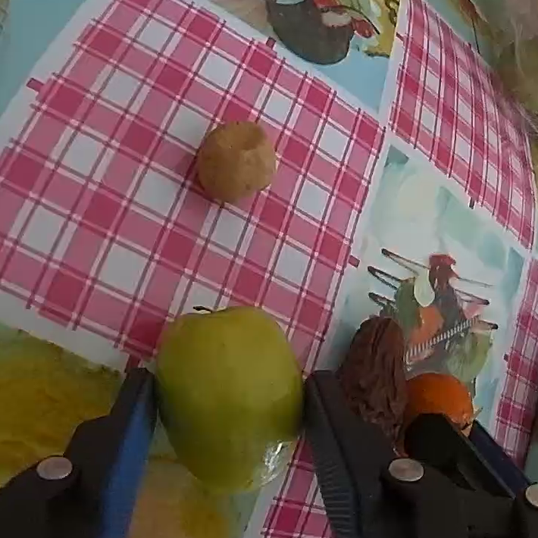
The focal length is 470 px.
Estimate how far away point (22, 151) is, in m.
0.125
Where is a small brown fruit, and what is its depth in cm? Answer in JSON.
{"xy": [236, 160], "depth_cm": 13.3}
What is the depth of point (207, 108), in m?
0.154
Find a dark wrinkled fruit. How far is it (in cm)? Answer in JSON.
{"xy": [370, 372], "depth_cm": 14.0}
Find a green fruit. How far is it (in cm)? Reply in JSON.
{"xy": [226, 368], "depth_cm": 10.5}
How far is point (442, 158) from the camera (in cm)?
20.1
